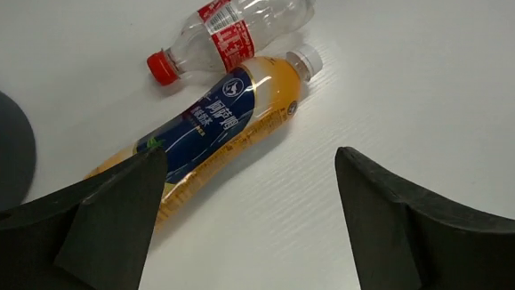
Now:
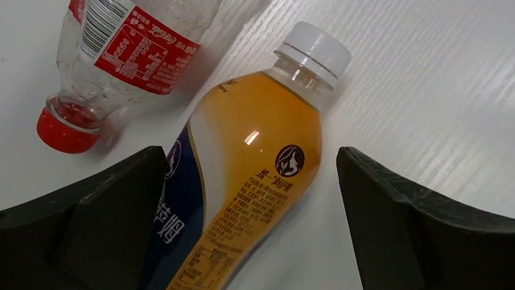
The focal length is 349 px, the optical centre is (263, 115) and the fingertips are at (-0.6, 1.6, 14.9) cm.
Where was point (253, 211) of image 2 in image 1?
[269, 125]
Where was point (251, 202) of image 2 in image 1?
[271, 120]
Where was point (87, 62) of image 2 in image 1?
[208, 33]
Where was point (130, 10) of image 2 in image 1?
[239, 20]
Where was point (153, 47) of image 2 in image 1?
[239, 41]
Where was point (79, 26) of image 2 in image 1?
[203, 19]
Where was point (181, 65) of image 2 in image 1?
[242, 59]
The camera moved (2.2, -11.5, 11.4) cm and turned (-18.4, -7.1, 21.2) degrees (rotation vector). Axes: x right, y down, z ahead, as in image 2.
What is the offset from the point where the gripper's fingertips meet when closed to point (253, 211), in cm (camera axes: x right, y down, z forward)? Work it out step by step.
Same point in image 1: (269, 125)
Lens distortion: small
Corrected for the turn = (269, 125) rotated by (18.4, 7.1, -21.2) degrees = (295, 1)
Parallax in y = 1 - 211 = -210 px
Pixels from centre = 1 - 115 = -114 px
Depth = (focal length × move down - pixels from centre × move ahead) / parallax = (349 × (-11.5) - (-114) × 11.4) / (-210) = (-4013.5 - (-1299.6)) / (-210) = -2713.9 / (-210) = 12.9 cm
Right of the camera = (x - centre x) × depth / focal length = (253 - 263) × 12.9 / 349 = -0.4 cm
Down from the camera = (y - centre y) × depth / focal length = (211 - 115) × 12.9 / 349 = 3.5 cm
From the fingertips = (right, down, depth) - fingertips = (-0.4, 3.5, 12.9) - (-0.6, 1.6, 14.9) = (0.2, 1.9, -2.0) cm
Between the fingers? maybe
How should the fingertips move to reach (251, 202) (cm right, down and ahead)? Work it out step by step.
Same point in image 1: (271, 120)
Lens distortion: small
Corrected for the turn = (271, 120) rotated by (18.4, 7.1, -21.2) degrees = (295, -5)
Parallax in y = -5 - 202 = -207 px
Pixels from centre = -5 - 115 = -120 px
Depth = (focal length × move down - pixels from centre × move ahead) / parallax = (349 × (-11.5) - (-120) × 11.4) / (-207) = (-4013.5 - (-1368)) / (-207) = -2645.5 / (-207) = 12.8 cm
Right of the camera = (x - centre x) × depth / focal length = (251 - 263) × 12.8 / 349 = -0.4 cm
Down from the camera = (y - centre y) × depth / focal length = (202 - 115) × 12.8 / 349 = 3.2 cm
From the fingertips = (right, down, depth) - fingertips = (-0.4, 3.2, 12.8) - (-0.6, 1.6, 14.9) = (0.2, 1.6, -2.1) cm
Between the fingers? maybe
